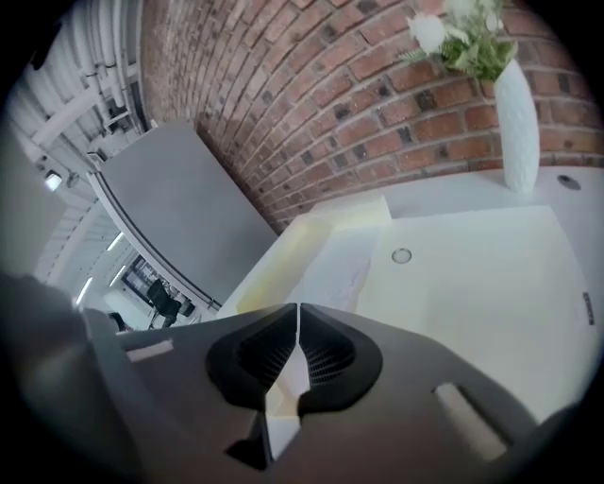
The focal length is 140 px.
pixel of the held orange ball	Not visible
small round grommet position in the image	(401, 254)
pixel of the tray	(310, 227)
